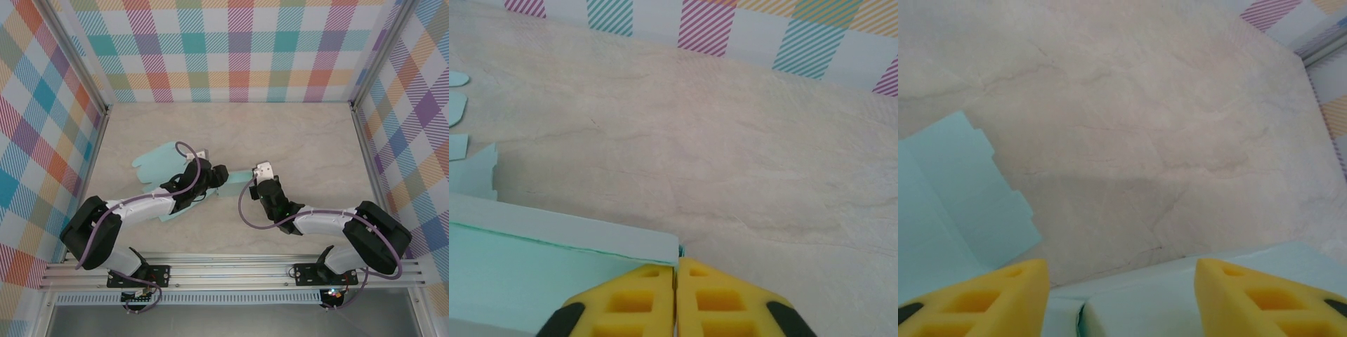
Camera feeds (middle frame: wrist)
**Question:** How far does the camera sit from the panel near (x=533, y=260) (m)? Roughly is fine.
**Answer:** approx. 0.10 meters

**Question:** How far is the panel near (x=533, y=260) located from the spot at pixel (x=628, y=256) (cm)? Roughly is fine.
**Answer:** approx. 4 centimeters

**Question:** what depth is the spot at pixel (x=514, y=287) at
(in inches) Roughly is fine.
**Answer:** approx. 4 inches

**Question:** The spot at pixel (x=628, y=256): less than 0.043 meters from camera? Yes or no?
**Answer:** no

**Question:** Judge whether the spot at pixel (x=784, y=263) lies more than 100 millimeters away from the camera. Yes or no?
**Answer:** yes

